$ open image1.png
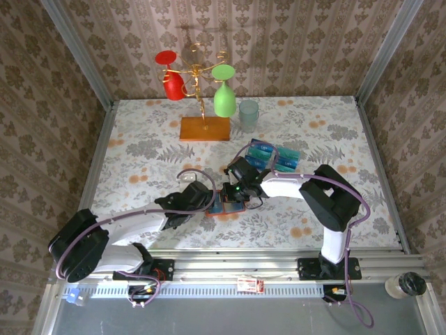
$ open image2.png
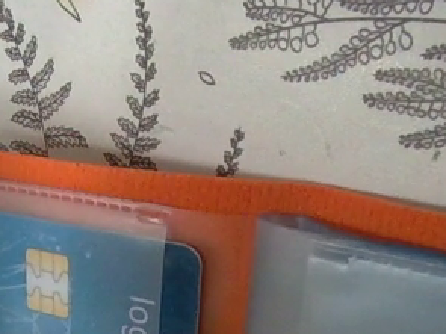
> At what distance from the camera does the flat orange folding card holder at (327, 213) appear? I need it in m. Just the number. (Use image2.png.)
0.081
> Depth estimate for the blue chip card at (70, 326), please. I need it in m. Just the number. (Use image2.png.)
0.092
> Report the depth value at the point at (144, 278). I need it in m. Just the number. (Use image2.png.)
0.086
